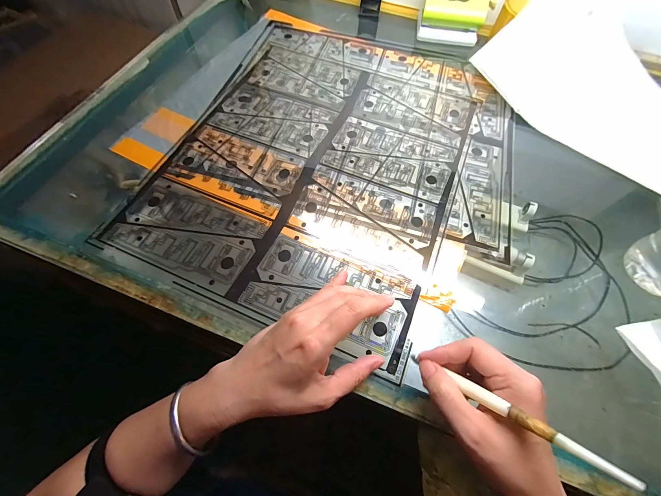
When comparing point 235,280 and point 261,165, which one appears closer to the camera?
point 235,280

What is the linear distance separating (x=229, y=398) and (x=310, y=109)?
365mm

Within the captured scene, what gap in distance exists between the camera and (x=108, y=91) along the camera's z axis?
1.382 ft

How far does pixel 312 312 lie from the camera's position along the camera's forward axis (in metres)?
0.229

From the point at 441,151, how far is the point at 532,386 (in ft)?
0.943

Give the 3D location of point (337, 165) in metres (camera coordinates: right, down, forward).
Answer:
(0.008, -0.103, 0.360)

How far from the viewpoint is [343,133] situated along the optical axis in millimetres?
386

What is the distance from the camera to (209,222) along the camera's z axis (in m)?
0.321

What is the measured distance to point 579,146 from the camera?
395 mm

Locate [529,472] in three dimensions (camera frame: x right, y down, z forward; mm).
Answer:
(126, 142, 182)

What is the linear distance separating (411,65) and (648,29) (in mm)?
388

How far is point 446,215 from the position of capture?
33.0 centimetres

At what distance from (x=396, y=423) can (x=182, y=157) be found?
17.91 inches

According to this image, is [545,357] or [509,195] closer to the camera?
[509,195]

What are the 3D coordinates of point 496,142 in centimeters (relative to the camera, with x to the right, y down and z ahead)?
(22.3, -14.2, 38.7)

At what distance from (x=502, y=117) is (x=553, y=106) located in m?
0.080

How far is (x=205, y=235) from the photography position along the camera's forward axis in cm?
31.4

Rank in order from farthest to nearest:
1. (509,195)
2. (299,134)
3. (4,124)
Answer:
1. (4,124)
2. (299,134)
3. (509,195)

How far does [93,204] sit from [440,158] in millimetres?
563

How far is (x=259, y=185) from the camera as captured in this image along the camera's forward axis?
1.129ft

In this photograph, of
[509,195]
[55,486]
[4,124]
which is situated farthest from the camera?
[4,124]

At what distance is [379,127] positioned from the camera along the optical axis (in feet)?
1.292

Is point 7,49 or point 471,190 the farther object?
point 7,49
